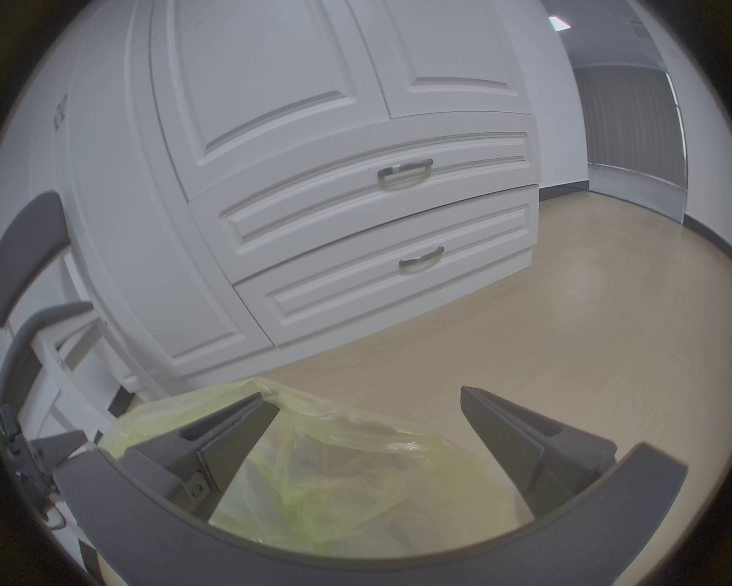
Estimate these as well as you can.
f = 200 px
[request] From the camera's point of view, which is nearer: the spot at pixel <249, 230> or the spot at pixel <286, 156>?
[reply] The spot at pixel <286, 156>
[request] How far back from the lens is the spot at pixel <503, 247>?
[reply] 45.5 centimeters
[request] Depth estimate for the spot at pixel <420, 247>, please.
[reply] 41.2 centimeters
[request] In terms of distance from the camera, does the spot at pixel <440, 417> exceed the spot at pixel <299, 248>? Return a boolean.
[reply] False
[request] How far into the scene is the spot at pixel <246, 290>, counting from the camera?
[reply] 37.6 centimeters
